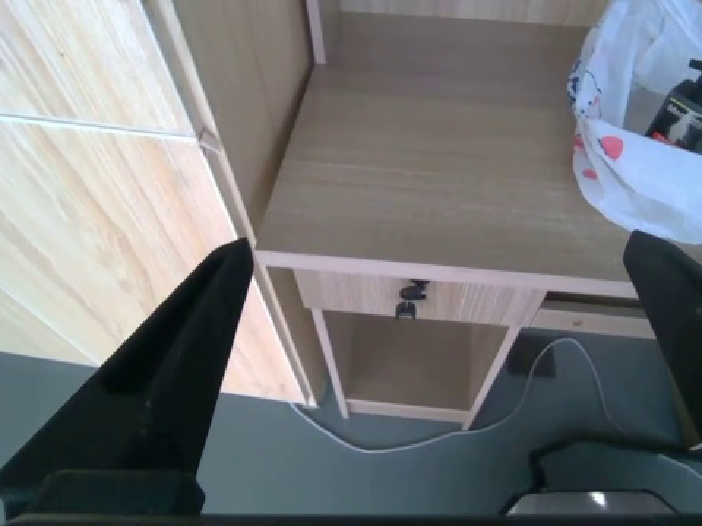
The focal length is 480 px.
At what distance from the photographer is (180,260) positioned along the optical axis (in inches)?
24.27

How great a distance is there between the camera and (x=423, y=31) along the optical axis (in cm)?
71.1

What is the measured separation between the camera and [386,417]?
1.067 meters

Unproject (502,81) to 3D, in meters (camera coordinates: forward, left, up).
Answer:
(0.640, -0.200, 0.241)

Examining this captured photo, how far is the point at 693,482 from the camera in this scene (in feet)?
3.101

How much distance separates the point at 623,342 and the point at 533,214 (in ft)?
2.704

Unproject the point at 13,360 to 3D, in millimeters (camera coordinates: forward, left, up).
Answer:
(1210, 793, -230)

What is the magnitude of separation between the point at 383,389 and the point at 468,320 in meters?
0.445

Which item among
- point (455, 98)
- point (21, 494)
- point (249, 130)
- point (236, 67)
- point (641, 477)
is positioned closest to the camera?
point (21, 494)

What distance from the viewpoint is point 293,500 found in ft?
3.226

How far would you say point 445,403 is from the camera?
0.966 meters

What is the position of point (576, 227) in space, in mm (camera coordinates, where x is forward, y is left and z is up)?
(495, -234, 37)

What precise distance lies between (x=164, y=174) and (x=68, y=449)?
17.55 inches

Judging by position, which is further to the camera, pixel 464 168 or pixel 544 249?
pixel 464 168

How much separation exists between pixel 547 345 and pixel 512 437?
0.811ft

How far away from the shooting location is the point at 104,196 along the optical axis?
53.4 cm

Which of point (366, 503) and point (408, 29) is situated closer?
point (408, 29)

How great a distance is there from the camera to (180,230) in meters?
0.562

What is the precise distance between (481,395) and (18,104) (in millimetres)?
748

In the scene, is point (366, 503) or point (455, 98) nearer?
point (455, 98)

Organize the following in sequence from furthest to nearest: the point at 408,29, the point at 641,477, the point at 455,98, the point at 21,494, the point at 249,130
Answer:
the point at 641,477 → the point at 408,29 → the point at 455,98 → the point at 249,130 → the point at 21,494

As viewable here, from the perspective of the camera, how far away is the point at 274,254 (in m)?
0.498

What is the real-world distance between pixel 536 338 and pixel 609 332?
615mm
